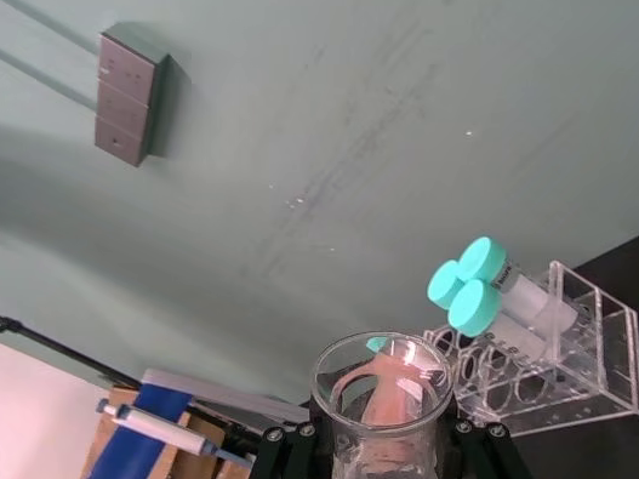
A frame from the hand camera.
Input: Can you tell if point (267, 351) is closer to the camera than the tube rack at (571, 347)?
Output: Nope
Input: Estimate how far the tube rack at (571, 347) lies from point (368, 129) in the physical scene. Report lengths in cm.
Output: 50.0
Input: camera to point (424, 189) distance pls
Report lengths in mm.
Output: 774
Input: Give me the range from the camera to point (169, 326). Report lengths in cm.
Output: 158.2
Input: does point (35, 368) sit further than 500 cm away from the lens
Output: Nope
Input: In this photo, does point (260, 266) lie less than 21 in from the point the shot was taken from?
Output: Nope
